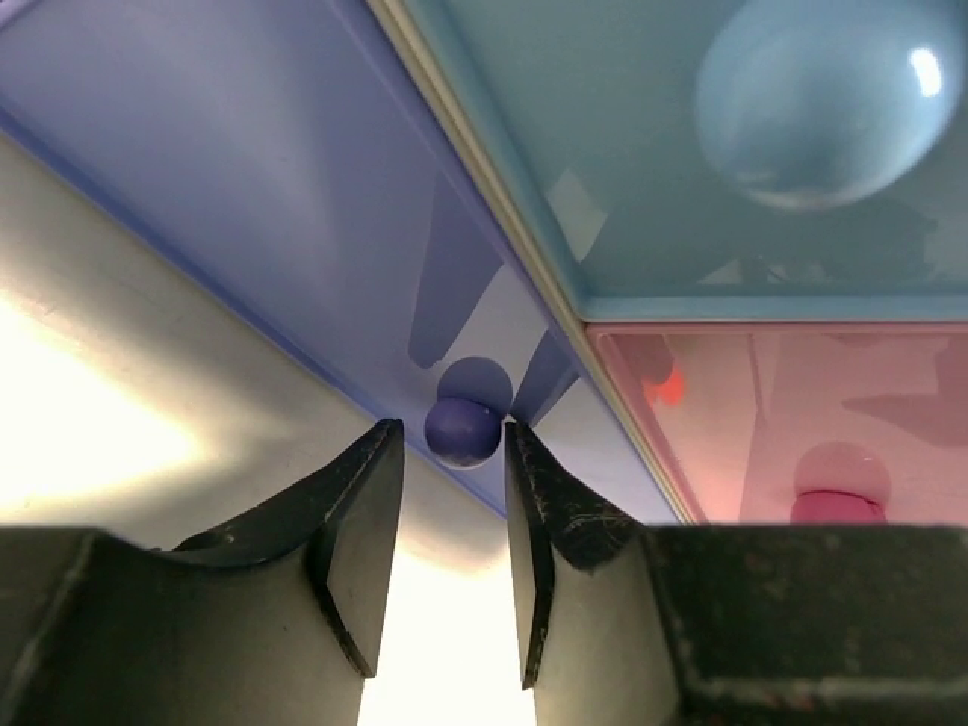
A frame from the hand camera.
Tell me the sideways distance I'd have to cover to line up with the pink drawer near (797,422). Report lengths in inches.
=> 2.9 inches right
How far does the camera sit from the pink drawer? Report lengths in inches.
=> 4.9 inches
